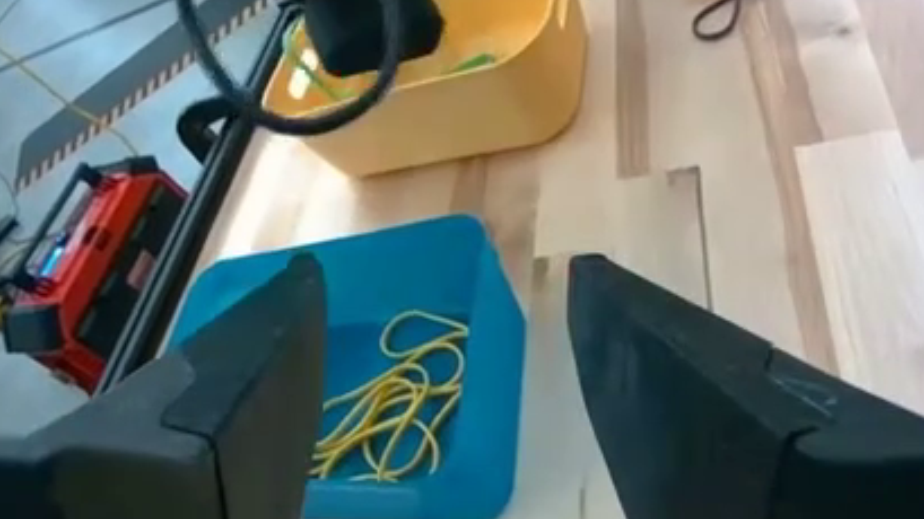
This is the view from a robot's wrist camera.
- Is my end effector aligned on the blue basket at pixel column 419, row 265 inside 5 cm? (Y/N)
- N
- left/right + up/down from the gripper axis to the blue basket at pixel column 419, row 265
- right 0.7 cm and down 12.3 cm
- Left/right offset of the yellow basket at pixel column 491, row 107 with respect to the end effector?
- right 5.0 cm
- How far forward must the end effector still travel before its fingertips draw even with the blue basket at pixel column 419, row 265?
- 23.6 cm
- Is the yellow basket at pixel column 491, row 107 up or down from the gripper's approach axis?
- down
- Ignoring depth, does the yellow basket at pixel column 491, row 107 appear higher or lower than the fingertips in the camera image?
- higher
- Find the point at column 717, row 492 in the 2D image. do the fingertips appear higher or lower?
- higher
